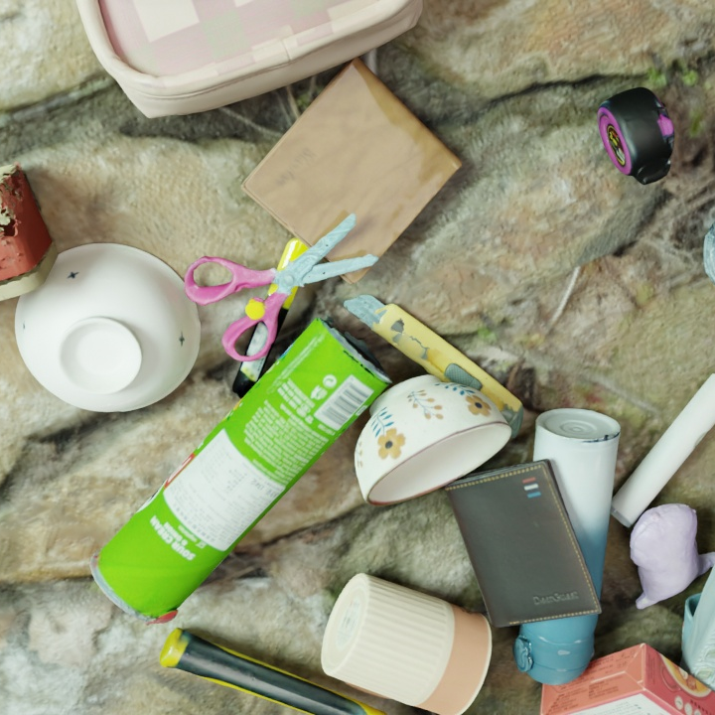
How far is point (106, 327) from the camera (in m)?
0.553
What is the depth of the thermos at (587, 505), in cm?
71.4
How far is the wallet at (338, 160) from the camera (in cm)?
60.3
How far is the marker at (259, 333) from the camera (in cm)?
63.1
